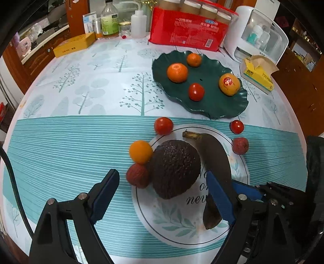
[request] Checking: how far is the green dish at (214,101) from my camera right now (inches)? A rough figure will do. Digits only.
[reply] 9
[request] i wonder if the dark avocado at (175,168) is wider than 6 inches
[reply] Nope
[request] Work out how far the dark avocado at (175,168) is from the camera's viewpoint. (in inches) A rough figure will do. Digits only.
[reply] 5
